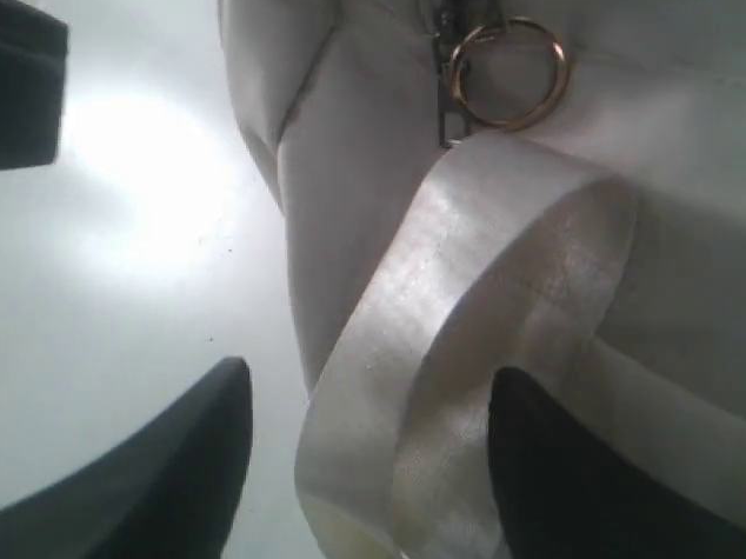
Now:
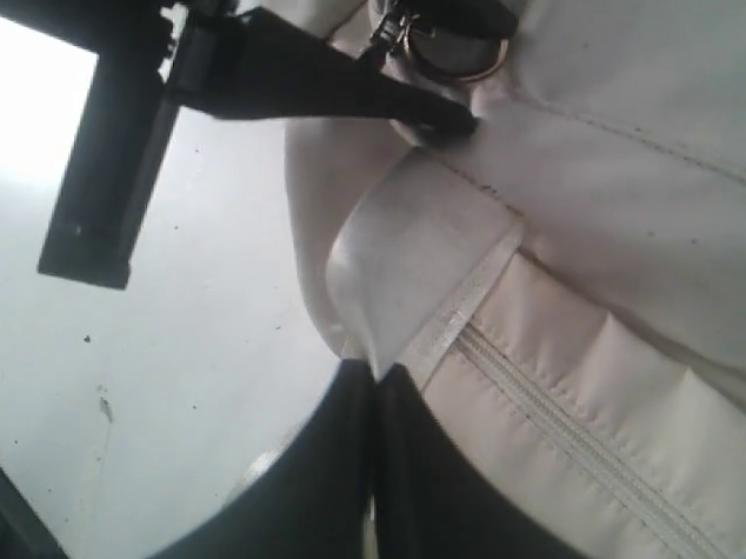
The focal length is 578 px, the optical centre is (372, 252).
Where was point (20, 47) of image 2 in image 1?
[73, 169]
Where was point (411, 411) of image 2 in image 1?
on the gripper
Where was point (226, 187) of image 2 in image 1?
[259, 286]
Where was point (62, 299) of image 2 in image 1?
[108, 429]
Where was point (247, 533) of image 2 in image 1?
on the gripper
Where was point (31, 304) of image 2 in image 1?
[80, 436]
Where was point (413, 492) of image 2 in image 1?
on the gripper
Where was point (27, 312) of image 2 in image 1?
[77, 446]
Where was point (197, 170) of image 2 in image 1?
[230, 270]
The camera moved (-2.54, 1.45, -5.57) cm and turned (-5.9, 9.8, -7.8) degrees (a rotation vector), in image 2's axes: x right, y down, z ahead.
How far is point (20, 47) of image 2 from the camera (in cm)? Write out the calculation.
Same point in image 1: (73, 169)
Lens distortion: small
Corrected for the turn = (73, 169) rotated by (5.9, -9.8, 7.8) degrees = (-55, 41)
Shift in x = -55 - 20 = -75 px
Pixels from centre = -55 - 372 = -427 px
Depth = (focal length * move right - pixels from centre * move ahead) / shift = (578 * (-2.54) - (-427) * (-5.57)) / (-75) = (-1468.12 - 2378.39) / (-75) = -3846.51 / (-75) = 51.3 cm
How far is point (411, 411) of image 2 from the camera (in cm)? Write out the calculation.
Same point in image 1: it moves with the camera, so can't triangulate
Estimated depth: about 9.5 cm
